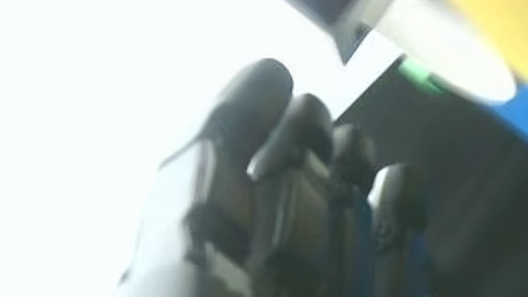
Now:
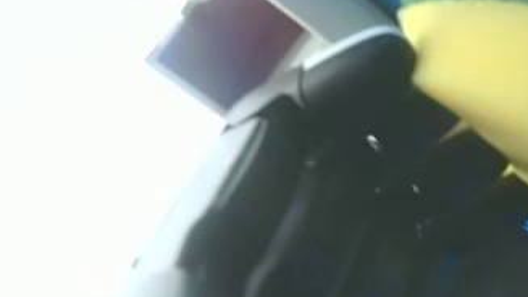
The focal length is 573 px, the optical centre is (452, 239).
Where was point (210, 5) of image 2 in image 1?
out of view
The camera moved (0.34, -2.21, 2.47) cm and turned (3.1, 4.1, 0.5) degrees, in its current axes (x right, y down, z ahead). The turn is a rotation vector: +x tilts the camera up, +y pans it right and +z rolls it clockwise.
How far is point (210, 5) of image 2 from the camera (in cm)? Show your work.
In image 1: out of view, so can't triangulate
Depth by eye ≈ 11.8 cm
